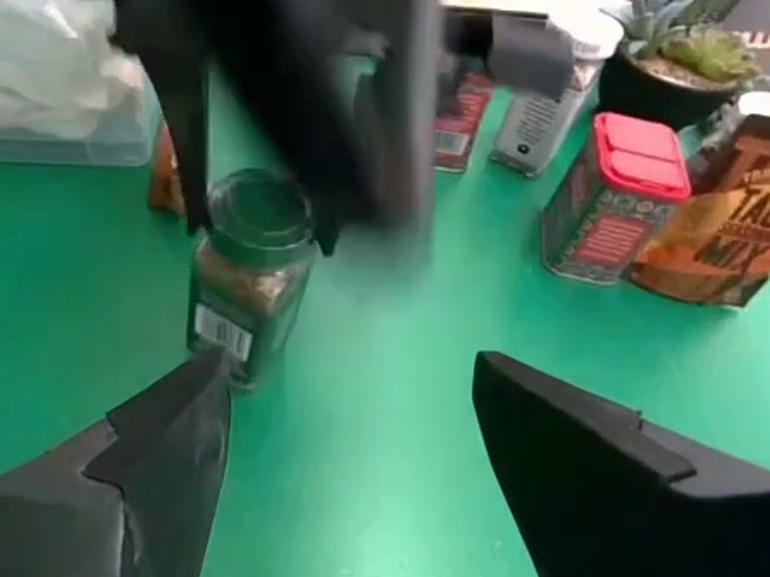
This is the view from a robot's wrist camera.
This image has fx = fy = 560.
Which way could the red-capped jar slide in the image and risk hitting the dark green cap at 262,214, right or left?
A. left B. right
A.
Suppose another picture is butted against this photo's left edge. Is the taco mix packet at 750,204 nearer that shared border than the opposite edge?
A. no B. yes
A.
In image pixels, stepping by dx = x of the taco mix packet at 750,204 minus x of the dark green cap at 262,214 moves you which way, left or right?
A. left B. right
B.
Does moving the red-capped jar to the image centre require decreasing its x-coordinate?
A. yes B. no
A.
